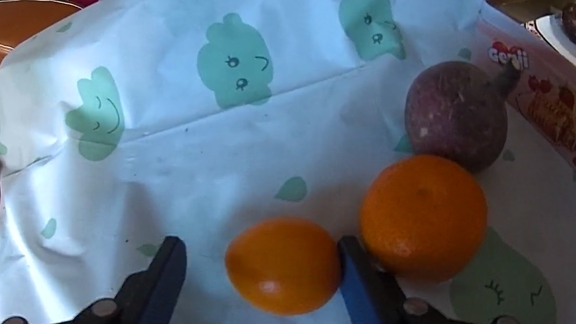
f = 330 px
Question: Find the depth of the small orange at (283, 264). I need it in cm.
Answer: 9.9

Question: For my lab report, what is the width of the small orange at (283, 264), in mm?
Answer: 39

